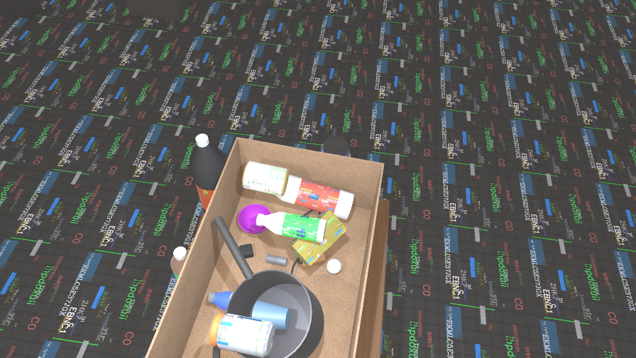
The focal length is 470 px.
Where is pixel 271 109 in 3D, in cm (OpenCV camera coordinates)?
(-26.2, -39.3, 261.8)

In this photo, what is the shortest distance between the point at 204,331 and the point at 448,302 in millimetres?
1177

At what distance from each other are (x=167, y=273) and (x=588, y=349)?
1.76 metres

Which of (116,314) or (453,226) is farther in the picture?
(453,226)

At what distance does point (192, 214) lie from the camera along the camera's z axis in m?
2.19

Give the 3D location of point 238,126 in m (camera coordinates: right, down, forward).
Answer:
(-0.434, -0.288, 2.531)

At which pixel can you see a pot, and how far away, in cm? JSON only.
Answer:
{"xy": [278, 295], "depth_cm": 113.8}

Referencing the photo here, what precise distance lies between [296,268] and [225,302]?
21.3 centimetres

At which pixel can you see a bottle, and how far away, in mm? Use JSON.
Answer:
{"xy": [294, 226], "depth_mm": 1124}

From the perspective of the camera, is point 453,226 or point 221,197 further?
point 453,226

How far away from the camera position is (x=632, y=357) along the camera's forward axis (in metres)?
1.86

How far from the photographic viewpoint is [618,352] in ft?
6.14

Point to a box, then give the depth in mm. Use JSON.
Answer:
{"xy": [316, 248], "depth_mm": 1167}

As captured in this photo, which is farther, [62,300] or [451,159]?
[451,159]

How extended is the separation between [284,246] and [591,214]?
1722 millimetres

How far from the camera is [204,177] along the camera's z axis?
3.854ft

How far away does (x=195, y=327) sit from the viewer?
1.16 metres

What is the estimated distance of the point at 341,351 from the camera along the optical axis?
113.6 centimetres

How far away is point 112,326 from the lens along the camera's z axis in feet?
6.10

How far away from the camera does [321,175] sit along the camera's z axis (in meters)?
1.30

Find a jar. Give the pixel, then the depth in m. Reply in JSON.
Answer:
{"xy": [242, 334], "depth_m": 0.941}
